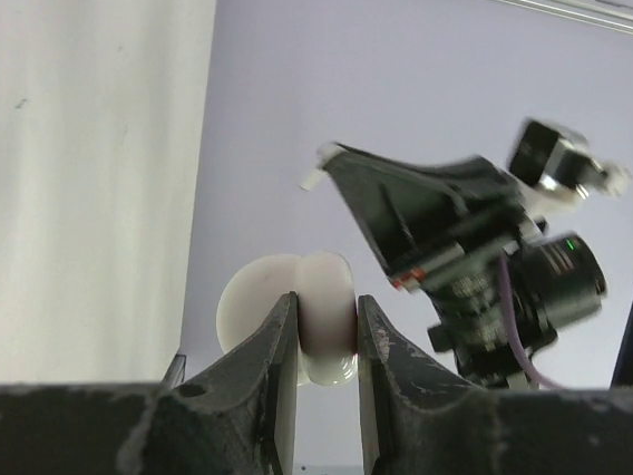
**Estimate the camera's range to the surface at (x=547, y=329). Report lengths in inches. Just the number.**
12.7

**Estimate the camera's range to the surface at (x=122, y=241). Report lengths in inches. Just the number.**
13.7

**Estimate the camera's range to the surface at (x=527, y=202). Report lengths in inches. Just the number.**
11.5

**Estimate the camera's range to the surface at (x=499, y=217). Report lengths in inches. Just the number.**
10.9

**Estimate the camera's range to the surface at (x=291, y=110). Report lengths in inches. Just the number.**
29.1

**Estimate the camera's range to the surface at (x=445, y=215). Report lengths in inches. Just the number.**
10.9

